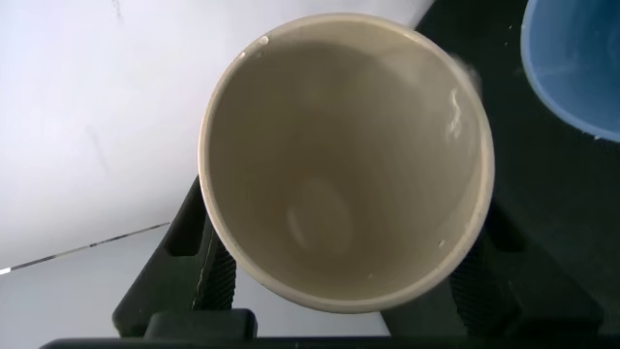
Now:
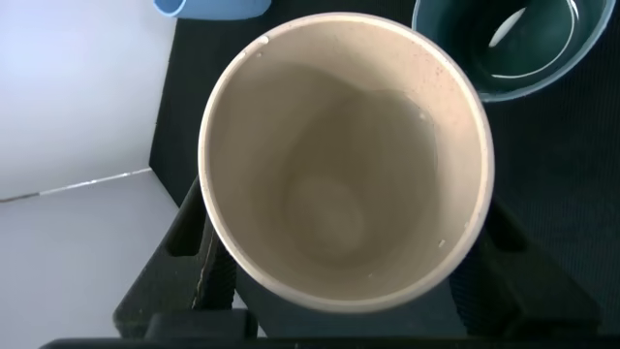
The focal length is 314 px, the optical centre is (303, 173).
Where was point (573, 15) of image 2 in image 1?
out of view
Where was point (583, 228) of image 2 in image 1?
out of view
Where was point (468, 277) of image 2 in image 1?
on the gripper
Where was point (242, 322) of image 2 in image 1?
on the gripper
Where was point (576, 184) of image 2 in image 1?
out of view
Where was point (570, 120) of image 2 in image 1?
out of view
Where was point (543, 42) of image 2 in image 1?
out of view
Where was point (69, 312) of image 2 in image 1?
out of view
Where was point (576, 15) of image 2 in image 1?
out of view
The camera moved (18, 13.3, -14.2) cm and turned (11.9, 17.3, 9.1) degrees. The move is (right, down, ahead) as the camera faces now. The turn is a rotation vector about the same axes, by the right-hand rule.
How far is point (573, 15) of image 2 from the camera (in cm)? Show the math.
Same point in image 1: out of view, so can't triangulate
Estimated depth ≈ 17.5 cm
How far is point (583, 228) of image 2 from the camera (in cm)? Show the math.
Same point in image 1: out of view, so can't triangulate
Estimated depth ≈ 19.4 cm
